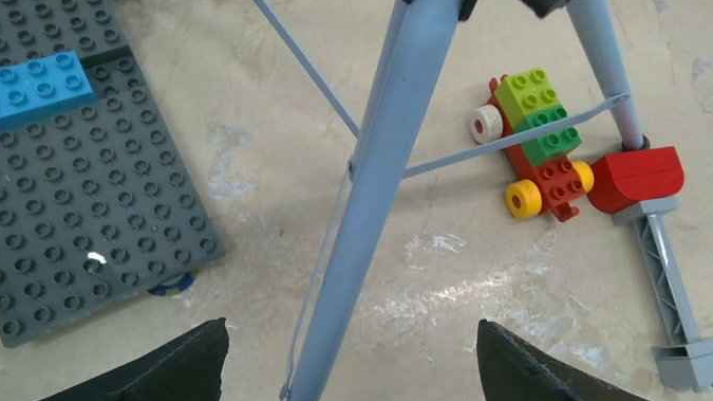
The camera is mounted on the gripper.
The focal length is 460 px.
If the hand sits mid-frame, which side of it, right or left, has more room to spare because of the blue brick at 21,92? Right.
Would turning the camera left swing it toward or away from the grey baseplate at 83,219? Toward.
To push the grey baseplate away from the gripper, which side of it should your hand go on, left or right, as seen from the camera? Right.
